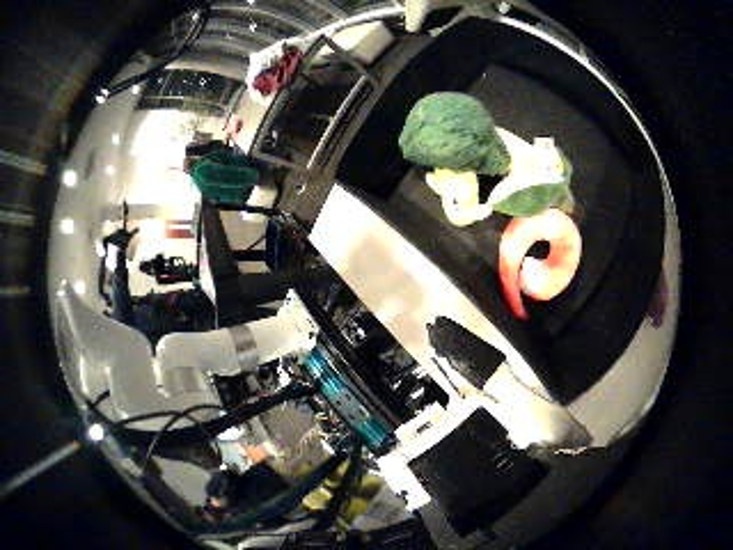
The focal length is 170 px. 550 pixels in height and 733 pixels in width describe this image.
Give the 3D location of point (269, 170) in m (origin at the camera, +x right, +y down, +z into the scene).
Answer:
(-1.120, -1.190, 1.692)

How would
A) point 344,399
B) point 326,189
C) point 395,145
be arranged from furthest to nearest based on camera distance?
point 326,189
point 344,399
point 395,145

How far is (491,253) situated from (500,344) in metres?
0.148

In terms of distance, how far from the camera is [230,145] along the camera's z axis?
1.598 m

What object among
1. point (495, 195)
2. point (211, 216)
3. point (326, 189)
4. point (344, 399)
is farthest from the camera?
point (326, 189)

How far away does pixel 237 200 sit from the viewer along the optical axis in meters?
1.442

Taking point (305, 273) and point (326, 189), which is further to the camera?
point (326, 189)

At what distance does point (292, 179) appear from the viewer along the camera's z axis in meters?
1.597

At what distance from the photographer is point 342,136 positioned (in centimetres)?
117.4

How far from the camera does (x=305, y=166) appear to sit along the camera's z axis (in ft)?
4.639

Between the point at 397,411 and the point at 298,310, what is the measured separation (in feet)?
1.032

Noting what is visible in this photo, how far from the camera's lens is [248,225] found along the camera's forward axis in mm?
2140

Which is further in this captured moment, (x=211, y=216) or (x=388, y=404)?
(x=211, y=216)

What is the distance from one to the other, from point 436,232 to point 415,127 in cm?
15.8

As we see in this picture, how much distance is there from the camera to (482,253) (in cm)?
22.3

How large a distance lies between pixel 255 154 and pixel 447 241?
1226 mm

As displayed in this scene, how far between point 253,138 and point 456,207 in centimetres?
122.7

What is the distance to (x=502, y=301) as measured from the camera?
0.667 feet

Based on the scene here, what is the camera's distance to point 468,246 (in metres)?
0.234

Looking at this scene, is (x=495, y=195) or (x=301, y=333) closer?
(x=495, y=195)

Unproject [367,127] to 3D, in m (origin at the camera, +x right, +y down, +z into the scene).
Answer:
(0.004, -0.181, 0.177)

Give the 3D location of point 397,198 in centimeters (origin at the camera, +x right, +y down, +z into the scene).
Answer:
(6.0, -13.2, 29.3)

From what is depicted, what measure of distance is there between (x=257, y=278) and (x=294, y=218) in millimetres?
863
